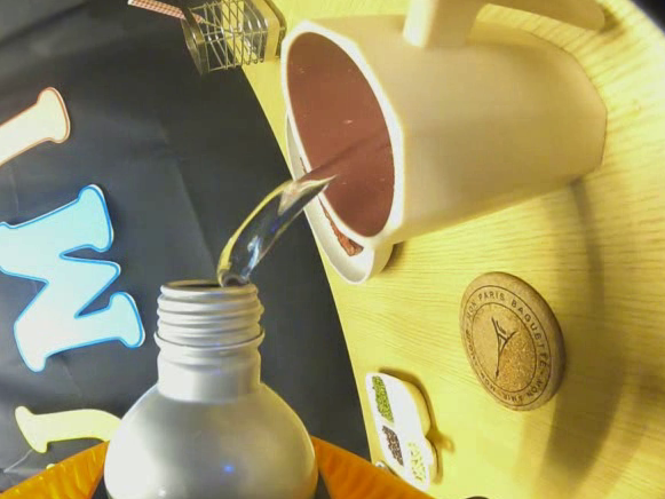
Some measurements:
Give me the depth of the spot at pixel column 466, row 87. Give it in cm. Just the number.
7.5
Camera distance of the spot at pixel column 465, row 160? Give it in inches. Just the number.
3.1
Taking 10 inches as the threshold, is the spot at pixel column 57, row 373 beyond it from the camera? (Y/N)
Y.
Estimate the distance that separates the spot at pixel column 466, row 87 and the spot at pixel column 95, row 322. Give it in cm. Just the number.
66.7
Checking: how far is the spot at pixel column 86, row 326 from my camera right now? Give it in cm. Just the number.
53.9
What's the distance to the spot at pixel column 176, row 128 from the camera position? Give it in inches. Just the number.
23.8
